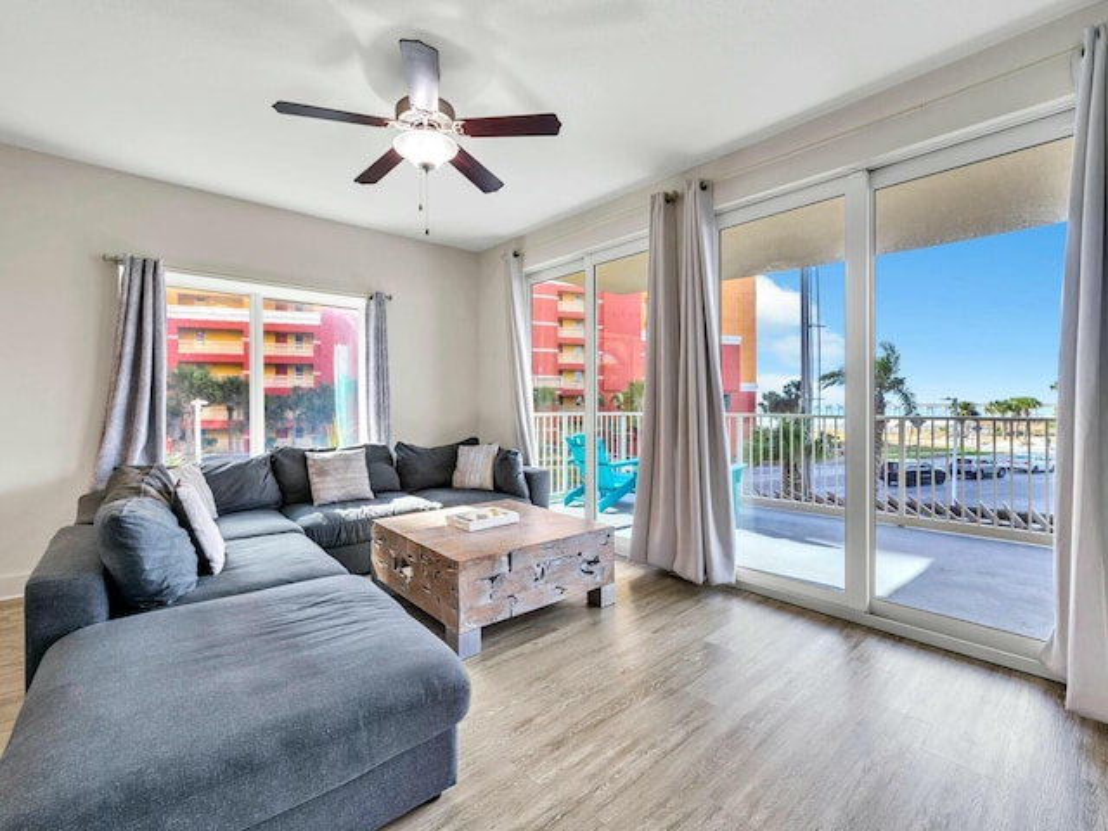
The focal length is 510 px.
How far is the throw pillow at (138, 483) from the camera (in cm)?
253.7
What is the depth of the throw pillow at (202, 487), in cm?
301.9
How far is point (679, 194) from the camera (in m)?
3.366
